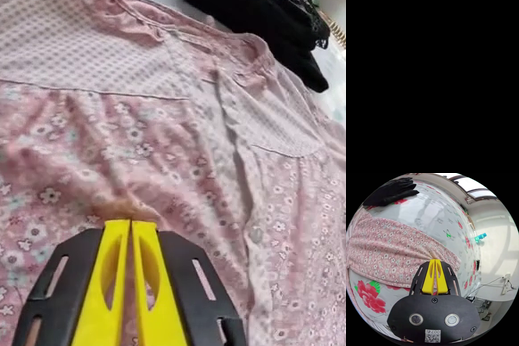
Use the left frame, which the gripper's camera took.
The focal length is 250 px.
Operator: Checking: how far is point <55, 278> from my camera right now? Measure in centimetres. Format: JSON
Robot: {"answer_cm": 7.5}
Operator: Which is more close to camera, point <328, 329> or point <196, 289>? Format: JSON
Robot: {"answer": "point <196, 289>"}
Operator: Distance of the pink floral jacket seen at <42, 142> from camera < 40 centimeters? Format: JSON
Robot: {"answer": true}
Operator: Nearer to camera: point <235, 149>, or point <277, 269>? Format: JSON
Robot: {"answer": "point <277, 269>"}
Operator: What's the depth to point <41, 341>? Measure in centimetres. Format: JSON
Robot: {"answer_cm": 5.2}
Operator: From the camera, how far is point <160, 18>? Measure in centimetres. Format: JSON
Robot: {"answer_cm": 35.4}
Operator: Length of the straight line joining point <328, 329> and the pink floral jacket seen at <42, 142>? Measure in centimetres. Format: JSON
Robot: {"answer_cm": 42.6}
